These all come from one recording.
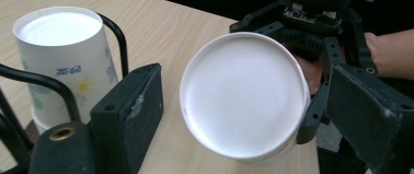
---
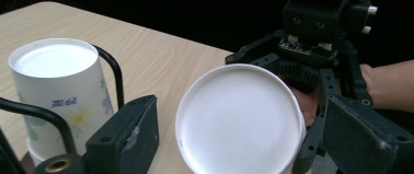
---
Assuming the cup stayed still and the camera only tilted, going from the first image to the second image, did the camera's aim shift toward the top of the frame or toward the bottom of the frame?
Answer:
toward the top of the frame
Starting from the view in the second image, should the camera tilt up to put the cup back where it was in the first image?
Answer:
no
